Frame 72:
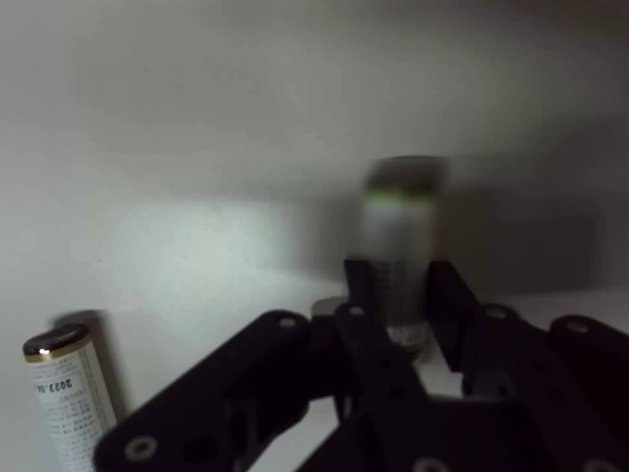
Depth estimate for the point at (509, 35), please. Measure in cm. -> 16.7
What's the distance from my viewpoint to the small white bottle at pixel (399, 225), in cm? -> 15.7
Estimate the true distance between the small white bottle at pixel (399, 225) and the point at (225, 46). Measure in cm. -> 9.1
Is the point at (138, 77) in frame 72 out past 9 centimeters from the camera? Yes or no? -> Yes.
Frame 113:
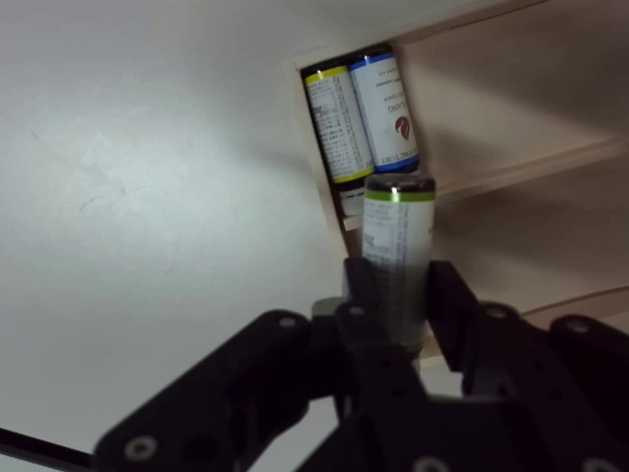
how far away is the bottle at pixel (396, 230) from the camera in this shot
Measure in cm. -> 16.2
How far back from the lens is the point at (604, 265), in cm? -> 28.2
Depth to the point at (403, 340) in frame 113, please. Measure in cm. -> 16.9
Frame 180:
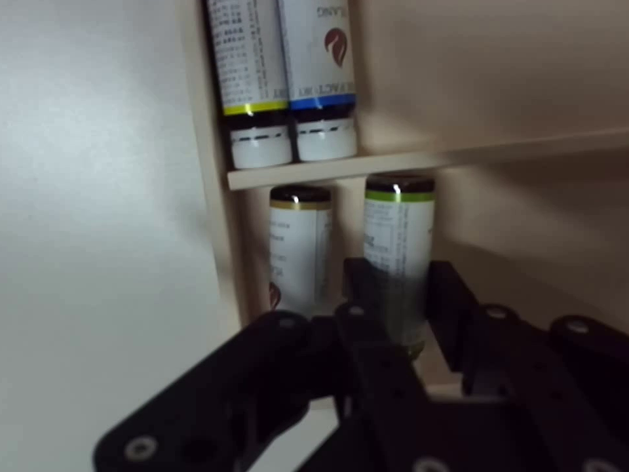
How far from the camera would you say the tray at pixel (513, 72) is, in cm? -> 18.7
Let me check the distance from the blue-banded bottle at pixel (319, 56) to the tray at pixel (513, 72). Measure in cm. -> 8.0
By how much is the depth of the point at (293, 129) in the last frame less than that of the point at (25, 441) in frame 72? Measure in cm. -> 3.7
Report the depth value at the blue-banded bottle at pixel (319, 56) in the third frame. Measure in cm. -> 16.4
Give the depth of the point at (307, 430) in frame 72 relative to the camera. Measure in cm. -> 20.3
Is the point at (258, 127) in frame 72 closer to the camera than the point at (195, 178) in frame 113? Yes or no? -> Yes.
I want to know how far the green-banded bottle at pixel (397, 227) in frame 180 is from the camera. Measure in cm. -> 16.1
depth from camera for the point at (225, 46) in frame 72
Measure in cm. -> 17.5
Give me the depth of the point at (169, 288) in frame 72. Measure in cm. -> 19.5
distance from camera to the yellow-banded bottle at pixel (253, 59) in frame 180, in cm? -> 16.1
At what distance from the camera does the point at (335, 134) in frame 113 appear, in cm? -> 24.6
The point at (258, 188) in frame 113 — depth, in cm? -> 27.7
